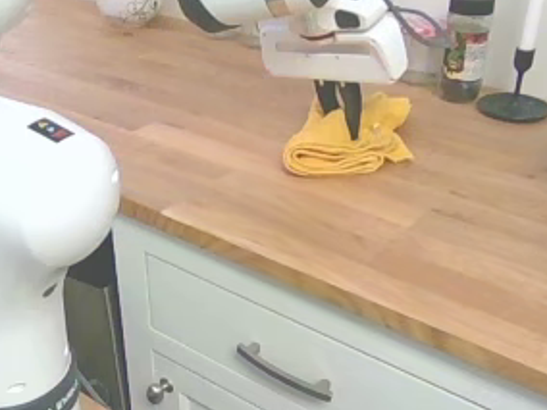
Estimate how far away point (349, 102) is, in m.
0.98
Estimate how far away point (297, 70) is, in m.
0.99
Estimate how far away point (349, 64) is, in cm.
93.2
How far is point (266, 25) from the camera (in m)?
0.98
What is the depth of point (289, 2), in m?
0.80
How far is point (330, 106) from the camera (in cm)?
100.8
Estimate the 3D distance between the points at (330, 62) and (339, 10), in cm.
8.7
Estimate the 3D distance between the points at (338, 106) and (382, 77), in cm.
10.4
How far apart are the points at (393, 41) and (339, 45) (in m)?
0.07
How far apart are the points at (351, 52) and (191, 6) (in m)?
0.21
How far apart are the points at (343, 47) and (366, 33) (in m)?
0.05
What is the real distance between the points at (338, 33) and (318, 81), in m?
0.10
